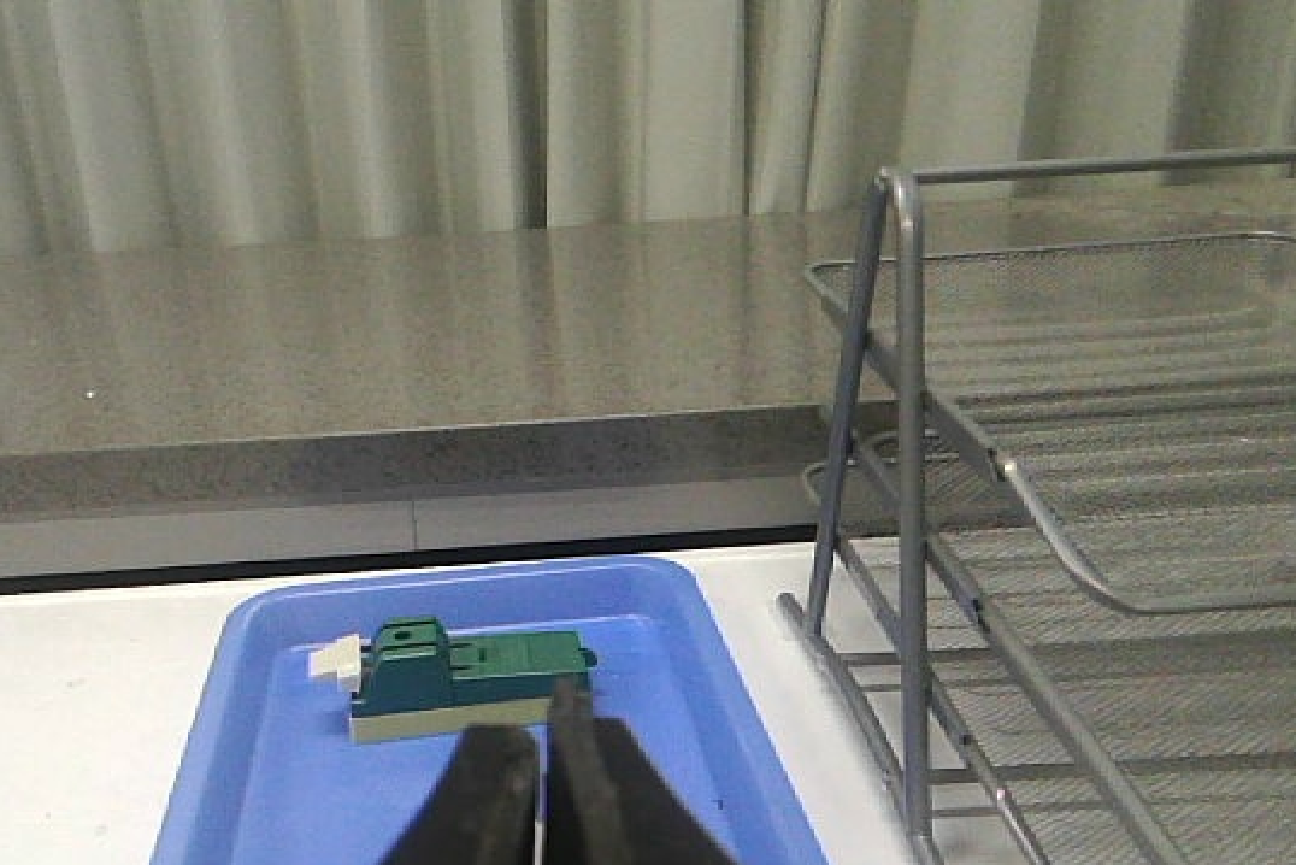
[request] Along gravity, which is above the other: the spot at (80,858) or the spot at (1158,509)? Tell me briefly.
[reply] Of the spot at (80,858) and the spot at (1158,509), the spot at (1158,509) is higher.
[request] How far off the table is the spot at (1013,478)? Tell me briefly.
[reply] Measured up from the table, the spot at (1013,478) is at 18.7 centimetres.
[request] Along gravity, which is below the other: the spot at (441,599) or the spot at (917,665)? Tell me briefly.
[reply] The one that's lower is the spot at (441,599).
